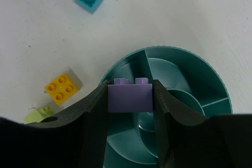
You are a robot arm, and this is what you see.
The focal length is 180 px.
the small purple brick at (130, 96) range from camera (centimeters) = 13.0
